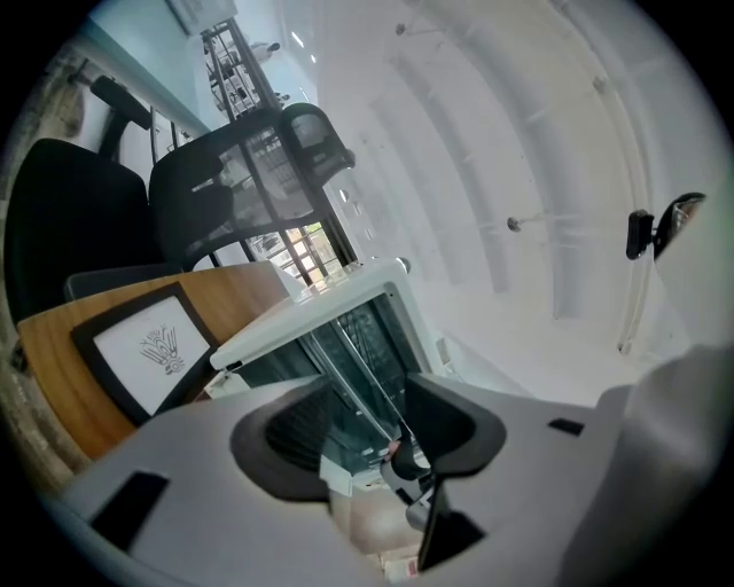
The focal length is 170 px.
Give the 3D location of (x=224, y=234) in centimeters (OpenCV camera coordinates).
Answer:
(-40.8, -16.4, 39.7)

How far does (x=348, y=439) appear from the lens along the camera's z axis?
0.314 meters

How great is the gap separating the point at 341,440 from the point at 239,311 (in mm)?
344

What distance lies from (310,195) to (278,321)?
478 millimetres

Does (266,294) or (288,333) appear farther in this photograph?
(266,294)

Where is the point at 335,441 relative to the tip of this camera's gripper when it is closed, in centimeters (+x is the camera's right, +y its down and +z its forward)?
(-7.6, 26.8, 18.6)

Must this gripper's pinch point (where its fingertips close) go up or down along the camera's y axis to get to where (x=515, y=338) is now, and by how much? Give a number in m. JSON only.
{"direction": "down", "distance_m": 0.671}

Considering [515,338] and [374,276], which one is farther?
[515,338]

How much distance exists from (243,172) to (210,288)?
433 millimetres

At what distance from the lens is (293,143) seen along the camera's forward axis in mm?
451

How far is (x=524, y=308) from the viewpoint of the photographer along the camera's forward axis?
2418 mm

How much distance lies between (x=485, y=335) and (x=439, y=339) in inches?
59.46

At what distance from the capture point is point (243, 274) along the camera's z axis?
34.7 cm

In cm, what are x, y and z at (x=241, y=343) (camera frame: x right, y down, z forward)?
(-13.2, 5.4, 15.4)

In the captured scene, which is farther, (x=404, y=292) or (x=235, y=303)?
(x=235, y=303)

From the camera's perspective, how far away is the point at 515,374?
1.690 m

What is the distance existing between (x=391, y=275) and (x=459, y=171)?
11.847 ft

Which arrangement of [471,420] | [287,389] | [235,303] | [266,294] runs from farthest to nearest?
[266,294], [235,303], [287,389], [471,420]

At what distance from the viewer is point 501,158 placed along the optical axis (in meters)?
1.772

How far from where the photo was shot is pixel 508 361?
1.922 meters

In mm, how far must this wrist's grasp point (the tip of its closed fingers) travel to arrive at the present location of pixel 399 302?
80

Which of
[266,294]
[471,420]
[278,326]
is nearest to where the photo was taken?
[471,420]

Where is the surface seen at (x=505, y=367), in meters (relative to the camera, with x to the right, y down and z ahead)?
(1.899, 1.047, 1.895)

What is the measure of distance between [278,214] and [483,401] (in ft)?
1.921

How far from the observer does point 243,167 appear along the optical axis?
1.335 feet

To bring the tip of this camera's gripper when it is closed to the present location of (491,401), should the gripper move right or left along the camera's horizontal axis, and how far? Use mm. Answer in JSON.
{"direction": "right", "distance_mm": 50}

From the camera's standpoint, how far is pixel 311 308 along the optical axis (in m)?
0.158
